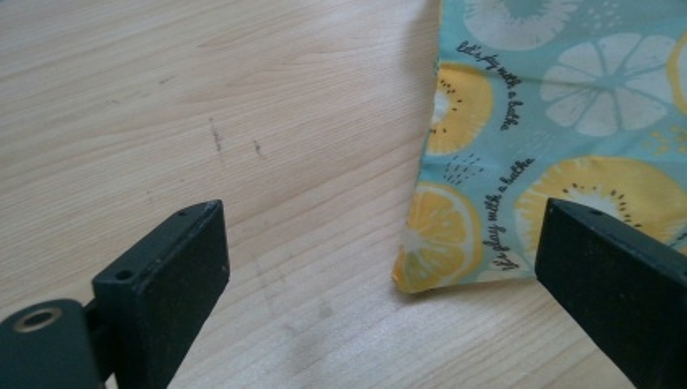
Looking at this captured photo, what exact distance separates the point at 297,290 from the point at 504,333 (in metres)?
0.087

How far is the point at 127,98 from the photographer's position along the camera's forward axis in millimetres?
239

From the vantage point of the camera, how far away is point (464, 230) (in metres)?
0.133

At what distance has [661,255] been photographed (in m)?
0.064

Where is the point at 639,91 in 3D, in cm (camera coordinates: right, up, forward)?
(10.2, 3.6, 12.0)

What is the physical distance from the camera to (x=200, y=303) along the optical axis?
3.19 inches

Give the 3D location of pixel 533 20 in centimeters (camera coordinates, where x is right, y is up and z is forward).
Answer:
(8.0, 7.3, 14.6)

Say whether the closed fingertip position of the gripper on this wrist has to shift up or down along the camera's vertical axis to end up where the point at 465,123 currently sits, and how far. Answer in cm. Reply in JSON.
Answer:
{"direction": "up", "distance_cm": 3.8}

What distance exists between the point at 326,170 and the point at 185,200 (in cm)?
7.7

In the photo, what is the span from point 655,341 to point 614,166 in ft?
0.246

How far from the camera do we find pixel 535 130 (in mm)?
135

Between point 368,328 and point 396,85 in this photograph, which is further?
point 396,85

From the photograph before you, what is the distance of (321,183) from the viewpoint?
0.610 feet

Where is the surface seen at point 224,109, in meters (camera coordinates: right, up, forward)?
(-0.076, 0.054, 0.224)

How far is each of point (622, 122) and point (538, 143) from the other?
1.03 inches

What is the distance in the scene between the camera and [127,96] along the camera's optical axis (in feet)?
0.785

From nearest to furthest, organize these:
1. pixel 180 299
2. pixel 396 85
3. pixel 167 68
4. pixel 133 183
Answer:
pixel 180 299, pixel 133 183, pixel 396 85, pixel 167 68

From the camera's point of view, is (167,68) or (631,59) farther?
(167,68)

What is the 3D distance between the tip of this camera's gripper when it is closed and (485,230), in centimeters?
4.6

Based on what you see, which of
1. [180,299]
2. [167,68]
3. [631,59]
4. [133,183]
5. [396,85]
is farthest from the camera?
[167,68]

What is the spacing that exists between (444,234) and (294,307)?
7.1 centimetres

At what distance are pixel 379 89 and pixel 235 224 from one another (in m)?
0.119

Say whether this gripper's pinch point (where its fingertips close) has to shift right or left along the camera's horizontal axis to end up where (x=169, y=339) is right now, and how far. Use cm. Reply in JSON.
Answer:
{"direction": "left", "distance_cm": 4.4}

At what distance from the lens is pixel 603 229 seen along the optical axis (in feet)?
0.242

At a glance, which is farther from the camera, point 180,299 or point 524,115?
point 524,115

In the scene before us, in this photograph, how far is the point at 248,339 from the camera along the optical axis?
14.7cm

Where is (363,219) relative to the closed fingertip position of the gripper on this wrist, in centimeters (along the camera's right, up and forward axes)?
(0.0, -0.5, 5.9)
